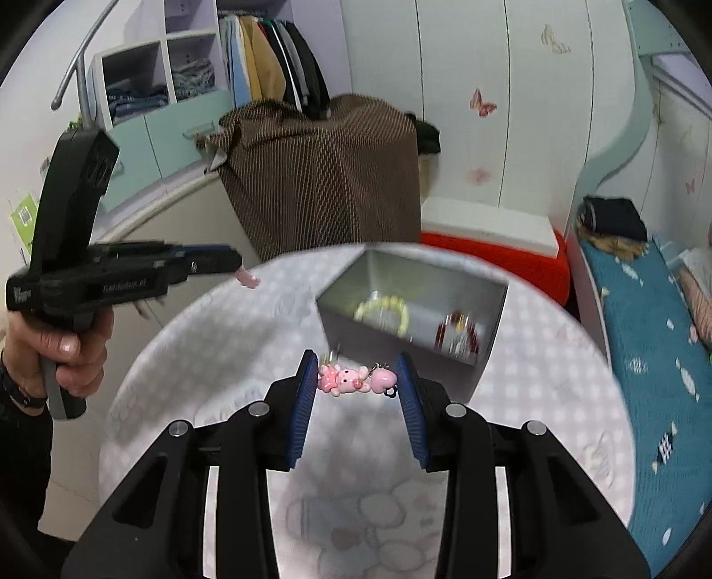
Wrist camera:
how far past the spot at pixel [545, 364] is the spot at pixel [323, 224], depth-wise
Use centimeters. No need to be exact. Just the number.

49

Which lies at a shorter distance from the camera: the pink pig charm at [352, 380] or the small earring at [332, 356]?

pink pig charm

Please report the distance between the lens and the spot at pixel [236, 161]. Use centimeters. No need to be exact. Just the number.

75

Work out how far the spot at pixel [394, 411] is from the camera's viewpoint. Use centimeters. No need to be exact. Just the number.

21

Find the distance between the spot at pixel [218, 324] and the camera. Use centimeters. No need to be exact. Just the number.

31

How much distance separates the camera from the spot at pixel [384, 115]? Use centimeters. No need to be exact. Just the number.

76

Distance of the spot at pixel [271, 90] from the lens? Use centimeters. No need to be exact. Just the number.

82

